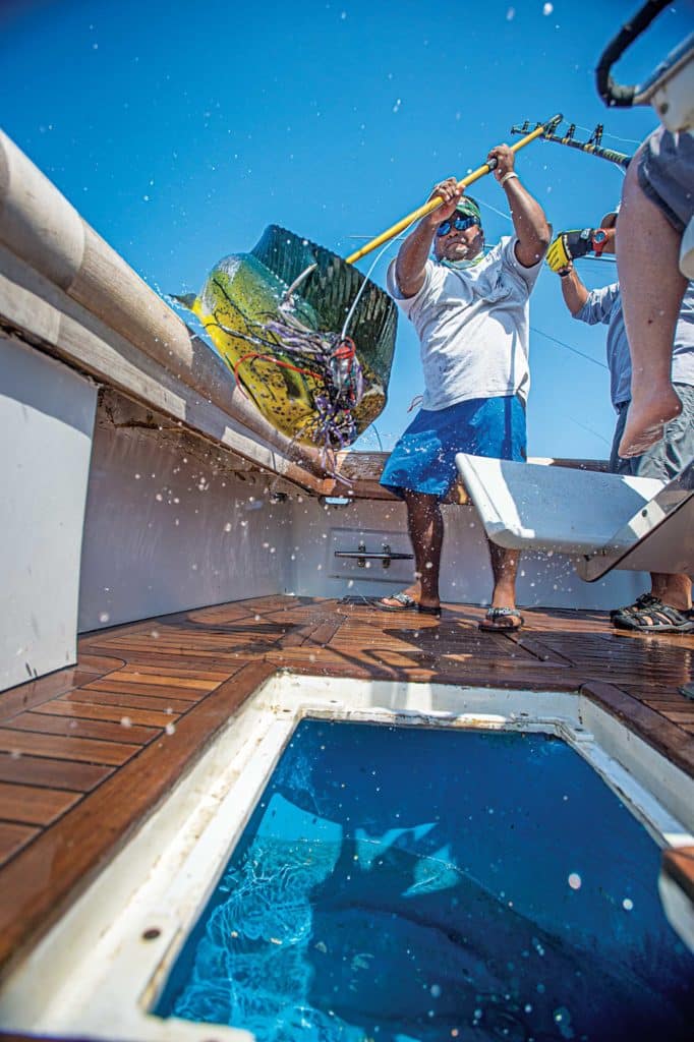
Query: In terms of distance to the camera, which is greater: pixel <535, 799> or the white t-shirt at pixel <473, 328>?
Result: the white t-shirt at pixel <473, 328>
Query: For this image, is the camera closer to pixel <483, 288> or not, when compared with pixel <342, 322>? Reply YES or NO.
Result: NO
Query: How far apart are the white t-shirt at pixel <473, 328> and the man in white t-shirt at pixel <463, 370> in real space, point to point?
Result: 0.17 meters
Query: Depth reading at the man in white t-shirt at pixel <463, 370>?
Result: 2.34 meters
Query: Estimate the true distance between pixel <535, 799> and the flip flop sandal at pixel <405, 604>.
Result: 1.34 meters
